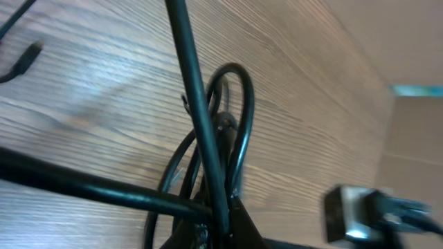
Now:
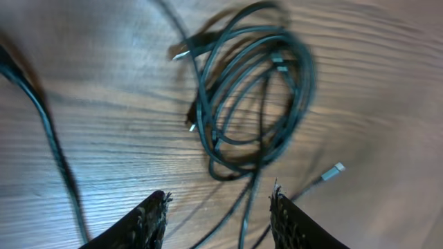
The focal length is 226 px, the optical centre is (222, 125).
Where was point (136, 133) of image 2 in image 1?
[99, 155]
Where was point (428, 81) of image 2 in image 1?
[313, 151]
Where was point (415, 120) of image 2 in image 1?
[309, 178]
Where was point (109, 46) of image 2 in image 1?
[95, 98]
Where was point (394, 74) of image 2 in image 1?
[286, 142]
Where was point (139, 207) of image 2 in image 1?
on the gripper
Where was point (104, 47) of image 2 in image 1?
[92, 98]
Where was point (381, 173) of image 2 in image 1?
[288, 220]
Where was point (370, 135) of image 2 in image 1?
[274, 185]
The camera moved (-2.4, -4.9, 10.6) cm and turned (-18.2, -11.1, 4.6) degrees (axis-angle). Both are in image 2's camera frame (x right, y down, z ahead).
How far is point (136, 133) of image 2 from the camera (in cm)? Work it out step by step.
In image 1: (99, 155)
Lens distortion: small
With the camera's turn undone = (99, 155) rotated by (18.2, 11.1, -4.6) degrees = (151, 90)
Parallax in y = 90 - 133 = -43 px
Pixels from centre = 90 - 125 = -35 px
Depth = (focal length * move down - pixels from centre * move ahead) / parallax = (226 * (-4.9) - (-35) * 10.6) / (-43) = (-1107.4 - (-371)) / (-43) = -736.4 / (-43) = 17.1 cm
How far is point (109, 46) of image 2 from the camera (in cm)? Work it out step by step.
In image 1: (95, 98)
Lens distortion: small
With the camera's turn undone = (95, 98) rotated by (18.2, 11.1, -4.6) degrees = (135, 35)
Parallax in x = 135 - 109 = 26 px
Pixels from centre = 135 - 222 = -87 px
Depth = (focal length * move right - pixels from centre * move ahead) / parallax = (226 * (-2.4) - (-87) * 10.6) / 26 = (-542.4 - (-922.2)) / 26 = 379.8 / 26 = 14.6 cm
